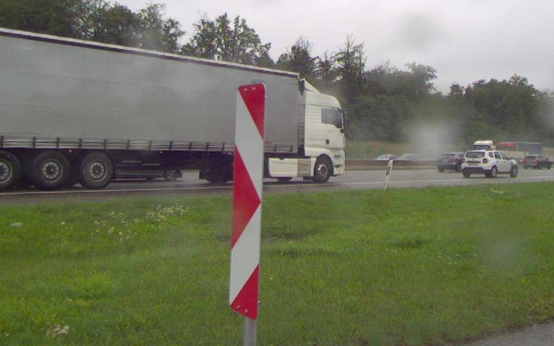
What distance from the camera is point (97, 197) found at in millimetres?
11488

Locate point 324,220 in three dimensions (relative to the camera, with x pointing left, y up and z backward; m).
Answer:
(-0.96, -0.94, -11.71)

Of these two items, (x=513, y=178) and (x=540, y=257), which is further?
(x=513, y=178)

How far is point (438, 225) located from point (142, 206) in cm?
558

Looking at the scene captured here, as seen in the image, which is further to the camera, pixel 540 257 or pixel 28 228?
pixel 28 228

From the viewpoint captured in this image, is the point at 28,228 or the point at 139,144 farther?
the point at 139,144

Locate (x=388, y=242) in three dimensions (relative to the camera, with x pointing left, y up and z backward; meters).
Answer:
(-1.52, -0.91, -7.82)

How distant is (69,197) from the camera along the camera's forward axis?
433 inches

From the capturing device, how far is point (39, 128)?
14756 millimetres

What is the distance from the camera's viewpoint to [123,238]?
29.5 feet

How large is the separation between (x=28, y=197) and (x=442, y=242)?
8.10 m

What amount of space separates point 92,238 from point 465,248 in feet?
17.8

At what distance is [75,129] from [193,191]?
4658 millimetres

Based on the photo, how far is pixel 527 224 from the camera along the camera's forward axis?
9413 mm

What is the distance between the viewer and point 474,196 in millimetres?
16974

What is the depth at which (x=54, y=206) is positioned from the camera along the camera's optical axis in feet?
33.8

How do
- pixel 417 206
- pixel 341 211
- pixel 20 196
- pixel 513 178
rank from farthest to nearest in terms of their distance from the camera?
pixel 513 178, pixel 417 206, pixel 341 211, pixel 20 196

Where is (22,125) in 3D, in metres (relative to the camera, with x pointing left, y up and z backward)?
(6.60, 1.19, -14.50)

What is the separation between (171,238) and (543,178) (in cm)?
2145

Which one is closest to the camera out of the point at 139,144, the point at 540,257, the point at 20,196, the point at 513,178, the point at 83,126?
the point at 540,257

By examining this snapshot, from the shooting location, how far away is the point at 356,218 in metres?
12.2

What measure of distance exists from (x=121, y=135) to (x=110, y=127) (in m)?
0.38

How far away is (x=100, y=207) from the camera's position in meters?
10.6
